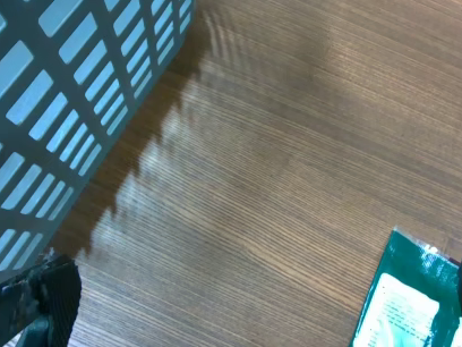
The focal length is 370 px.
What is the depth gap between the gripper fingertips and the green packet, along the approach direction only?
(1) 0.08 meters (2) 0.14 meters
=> (2) 0.14 meters
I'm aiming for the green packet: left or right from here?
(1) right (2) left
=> (1) right
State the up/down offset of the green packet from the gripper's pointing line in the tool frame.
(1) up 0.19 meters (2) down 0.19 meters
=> (2) down 0.19 meters
